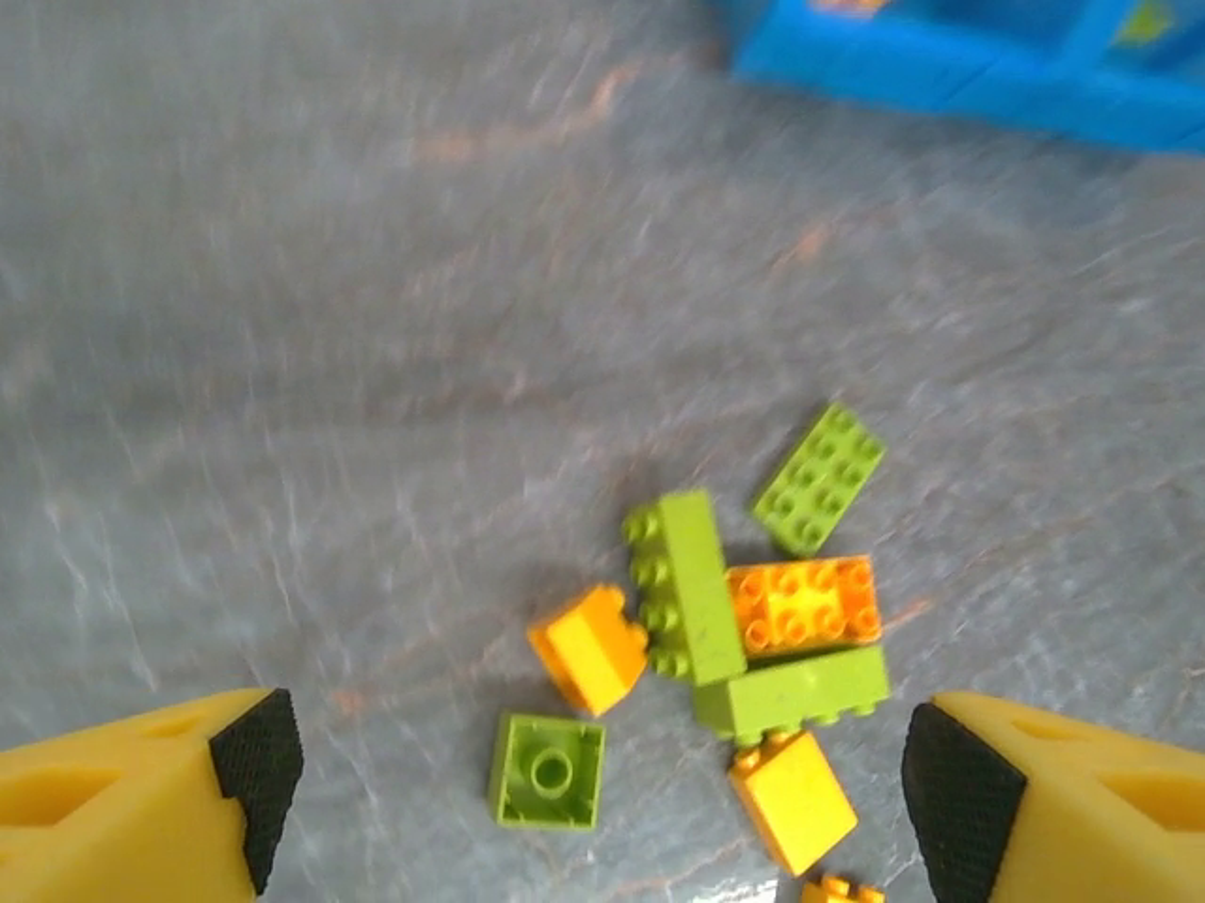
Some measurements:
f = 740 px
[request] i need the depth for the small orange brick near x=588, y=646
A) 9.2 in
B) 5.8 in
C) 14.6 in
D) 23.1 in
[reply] A)
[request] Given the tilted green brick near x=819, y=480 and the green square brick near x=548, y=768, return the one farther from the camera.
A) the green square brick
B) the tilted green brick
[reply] B)
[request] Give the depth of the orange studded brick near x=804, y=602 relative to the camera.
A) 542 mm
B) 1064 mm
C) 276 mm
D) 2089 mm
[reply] C)
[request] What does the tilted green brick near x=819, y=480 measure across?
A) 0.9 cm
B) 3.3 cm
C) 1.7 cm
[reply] B)
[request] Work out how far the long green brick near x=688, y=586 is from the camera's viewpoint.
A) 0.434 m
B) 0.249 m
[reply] B)
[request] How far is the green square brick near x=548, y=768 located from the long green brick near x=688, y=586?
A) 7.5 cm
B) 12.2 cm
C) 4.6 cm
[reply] A)
